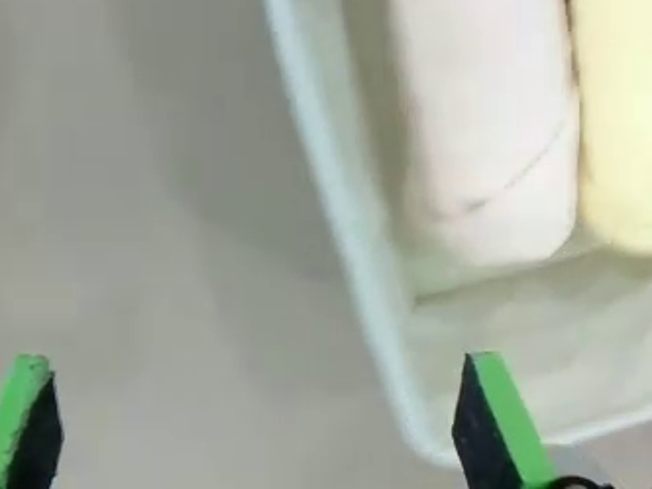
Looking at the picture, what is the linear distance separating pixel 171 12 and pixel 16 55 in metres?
0.092

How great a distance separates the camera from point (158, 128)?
364 mm

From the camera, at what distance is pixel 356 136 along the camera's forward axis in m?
0.317

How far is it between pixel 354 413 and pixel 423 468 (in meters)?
0.063

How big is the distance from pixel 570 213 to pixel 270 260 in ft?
0.540

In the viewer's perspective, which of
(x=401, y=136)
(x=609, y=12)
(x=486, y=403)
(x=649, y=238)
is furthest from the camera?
(x=401, y=136)

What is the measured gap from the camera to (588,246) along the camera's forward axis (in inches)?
14.74

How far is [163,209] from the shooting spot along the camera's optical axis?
381 millimetres

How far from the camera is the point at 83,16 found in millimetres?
342

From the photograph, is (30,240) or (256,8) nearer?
(256,8)

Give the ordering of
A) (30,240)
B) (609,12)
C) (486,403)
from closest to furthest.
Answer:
(486,403) → (609,12) → (30,240)

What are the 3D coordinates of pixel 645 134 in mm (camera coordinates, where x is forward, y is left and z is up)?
(285, -140, 46)

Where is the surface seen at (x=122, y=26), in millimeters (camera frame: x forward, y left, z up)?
(344, 104, 113)

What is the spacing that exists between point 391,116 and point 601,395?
0.168m

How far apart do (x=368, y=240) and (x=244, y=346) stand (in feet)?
0.544

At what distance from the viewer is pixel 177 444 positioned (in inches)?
17.36

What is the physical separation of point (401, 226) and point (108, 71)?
0.174 metres

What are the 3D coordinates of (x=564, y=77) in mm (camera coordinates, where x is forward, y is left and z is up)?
(284, -102, 69)

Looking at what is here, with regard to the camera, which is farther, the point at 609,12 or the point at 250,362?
the point at 250,362

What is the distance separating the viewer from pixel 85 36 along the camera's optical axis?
0.346 meters

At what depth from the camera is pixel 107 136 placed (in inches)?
14.43

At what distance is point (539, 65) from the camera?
0.905 ft

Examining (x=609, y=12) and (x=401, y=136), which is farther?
(x=401, y=136)
